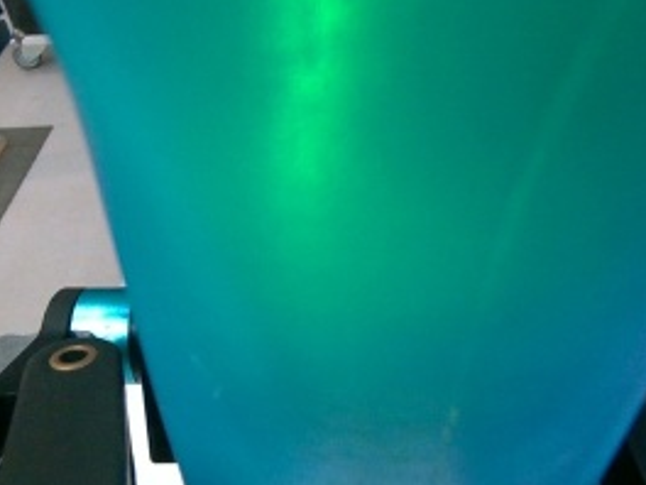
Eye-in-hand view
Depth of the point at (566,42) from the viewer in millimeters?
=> The camera is 37 mm from the point at (566,42).
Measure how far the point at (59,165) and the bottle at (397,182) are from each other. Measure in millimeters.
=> Around 1558 mm, point to point.
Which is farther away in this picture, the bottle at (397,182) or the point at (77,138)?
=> The point at (77,138) is more distant.
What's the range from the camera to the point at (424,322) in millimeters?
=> About 49 mm.
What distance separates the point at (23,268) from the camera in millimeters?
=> 1136 mm from the camera.
